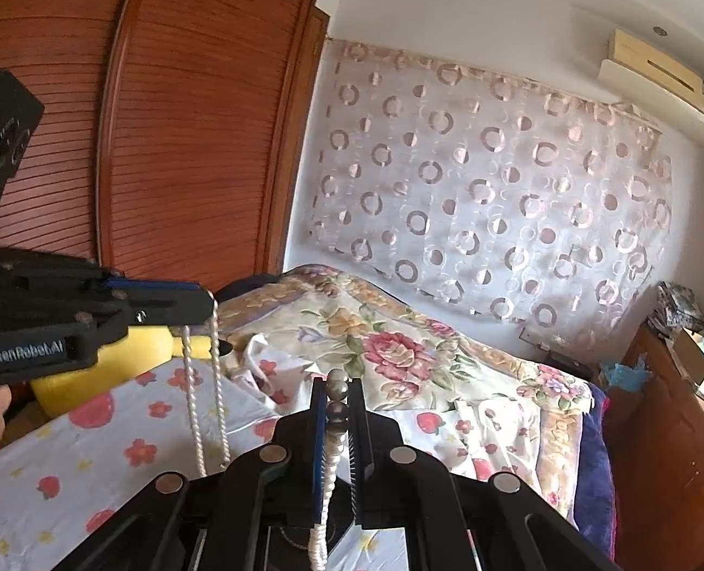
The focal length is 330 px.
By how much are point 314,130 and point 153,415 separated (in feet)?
7.001

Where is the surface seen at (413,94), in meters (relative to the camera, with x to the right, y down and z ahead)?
(0.383, -1.167, 1.774)

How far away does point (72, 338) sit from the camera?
80 millimetres

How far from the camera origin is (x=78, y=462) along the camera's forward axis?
263 millimetres

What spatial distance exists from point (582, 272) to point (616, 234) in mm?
322

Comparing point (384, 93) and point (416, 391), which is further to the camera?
point (384, 93)

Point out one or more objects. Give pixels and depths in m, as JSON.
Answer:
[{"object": "floral cloth", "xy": [133, 429], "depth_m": 0.344}, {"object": "wooden wardrobe", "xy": [176, 104], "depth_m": 0.743}]

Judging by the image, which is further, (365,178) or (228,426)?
(365,178)

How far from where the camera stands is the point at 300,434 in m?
0.088

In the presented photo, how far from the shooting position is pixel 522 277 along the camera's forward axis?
5.923 ft

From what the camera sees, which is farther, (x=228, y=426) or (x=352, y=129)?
(x=352, y=129)

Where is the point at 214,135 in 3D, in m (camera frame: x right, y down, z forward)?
(-0.428, -0.485, 0.921)

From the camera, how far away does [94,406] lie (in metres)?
0.349

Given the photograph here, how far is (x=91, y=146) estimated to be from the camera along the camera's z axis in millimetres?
595

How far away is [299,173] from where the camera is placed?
225.4cm

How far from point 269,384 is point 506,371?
0.870m

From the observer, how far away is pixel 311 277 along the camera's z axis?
1421mm

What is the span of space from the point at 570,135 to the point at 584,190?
0.321m
